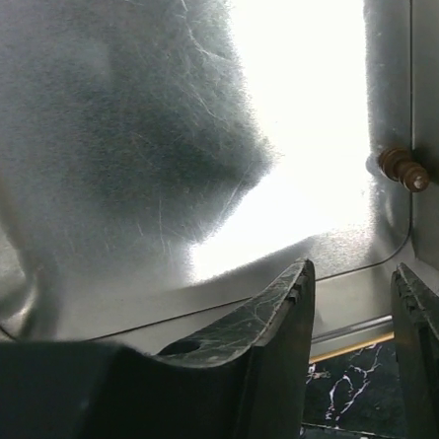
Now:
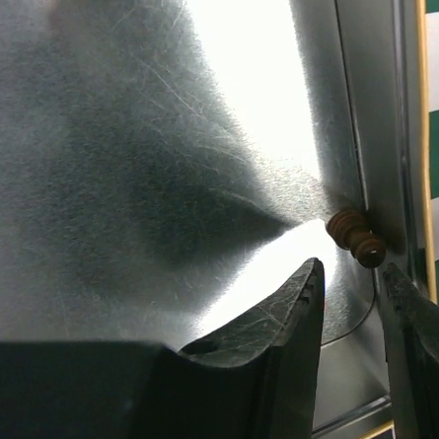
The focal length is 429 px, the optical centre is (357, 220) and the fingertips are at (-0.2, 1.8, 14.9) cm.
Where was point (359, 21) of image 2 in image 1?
out of view
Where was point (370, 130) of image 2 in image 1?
[425, 77]
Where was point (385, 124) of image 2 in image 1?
out of view
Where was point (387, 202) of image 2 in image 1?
[435, 138]
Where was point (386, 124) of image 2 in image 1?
out of view
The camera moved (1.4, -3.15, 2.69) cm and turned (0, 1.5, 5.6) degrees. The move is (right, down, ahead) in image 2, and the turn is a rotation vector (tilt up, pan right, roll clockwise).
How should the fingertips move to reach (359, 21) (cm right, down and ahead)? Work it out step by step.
Match in image 1: out of view, so can't triangulate
Depth by eye ≈ 13.7 cm
Right of the camera = (x - centre x) * depth / focal length = (359 - 357) * 13.7 / 429 = 0.1 cm
Down from the camera = (y - centre y) * depth / focal length = (21 - 220) * 13.7 / 429 = -6.4 cm
Offset = (right, down, depth) - fingertips = (0.1, -6.4, 13.7) - (-0.2, 1.8, 14.9) = (0.3, -8.2, -1.2) cm
If I closed now, would that point be between the fingertips? no
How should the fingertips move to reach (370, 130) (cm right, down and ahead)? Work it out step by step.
Match in image 1: (425, 77)
Lens distortion: small
Corrected for the turn = (425, 77) rotated by (0, -1.5, -5.6) degrees = (399, 72)
Disparity in y = 72 - 130 = -58 px
Pixels from centre = 72 - 220 = -148 px
Depth = (focal length * move down - pixels from centre * move ahead) / disparity = (429 * (-3.15) - (-148) * 2.69) / (-58) = (-1351.35 - (-398.12)) / (-58) = -953.23 / (-58) = 16.4 cm
Right of the camera = (x - centre x) * depth / focal length = (370 - 357) * 16.4 / 429 = 0.5 cm
Down from the camera = (y - centre y) * depth / focal length = (130 - 220) * 16.4 / 429 = -3.4 cm
Offset = (right, down, depth) - fingertips = (0.5, -3.4, 16.4) - (-0.2, 1.8, 14.9) = (0.7, -5.2, 1.5) cm
If I closed now, would that point be between the fingertips? no
